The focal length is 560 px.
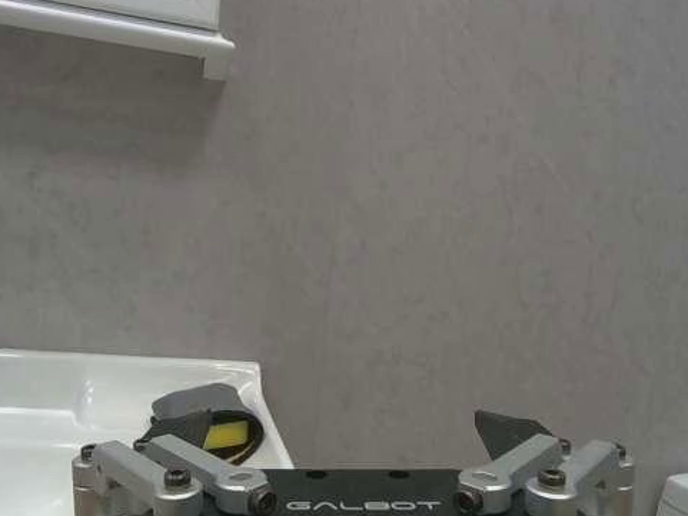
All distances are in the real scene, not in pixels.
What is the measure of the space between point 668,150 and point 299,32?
604 mm

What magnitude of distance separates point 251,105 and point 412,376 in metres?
0.444

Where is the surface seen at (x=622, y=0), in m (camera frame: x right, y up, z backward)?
(0.414, 0.382, -0.872)

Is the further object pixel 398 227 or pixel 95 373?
pixel 398 227

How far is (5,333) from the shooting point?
0.669 m

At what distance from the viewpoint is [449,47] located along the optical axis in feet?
2.641

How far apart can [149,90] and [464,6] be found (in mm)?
447

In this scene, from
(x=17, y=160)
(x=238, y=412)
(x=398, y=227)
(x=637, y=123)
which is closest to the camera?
(x=238, y=412)

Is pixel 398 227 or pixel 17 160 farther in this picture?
pixel 398 227

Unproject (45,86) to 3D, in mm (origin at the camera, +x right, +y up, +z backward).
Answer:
(-363, 208, -669)

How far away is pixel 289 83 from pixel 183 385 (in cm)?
41.8

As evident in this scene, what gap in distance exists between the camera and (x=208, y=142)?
72.4cm

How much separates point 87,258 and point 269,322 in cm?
24.8

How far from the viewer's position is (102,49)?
26.93 inches

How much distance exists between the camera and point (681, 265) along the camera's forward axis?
929 millimetres

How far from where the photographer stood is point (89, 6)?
1.904 ft

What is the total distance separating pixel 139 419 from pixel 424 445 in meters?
0.418

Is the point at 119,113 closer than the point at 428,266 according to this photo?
Yes

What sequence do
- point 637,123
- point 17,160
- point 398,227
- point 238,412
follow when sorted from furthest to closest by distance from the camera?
point 637,123 > point 398,227 > point 17,160 > point 238,412

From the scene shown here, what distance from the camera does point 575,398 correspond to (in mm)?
893

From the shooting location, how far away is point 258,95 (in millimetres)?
738

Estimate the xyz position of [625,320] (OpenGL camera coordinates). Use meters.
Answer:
(0.450, -0.102, -0.908)

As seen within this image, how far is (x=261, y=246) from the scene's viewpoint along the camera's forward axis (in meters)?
0.750
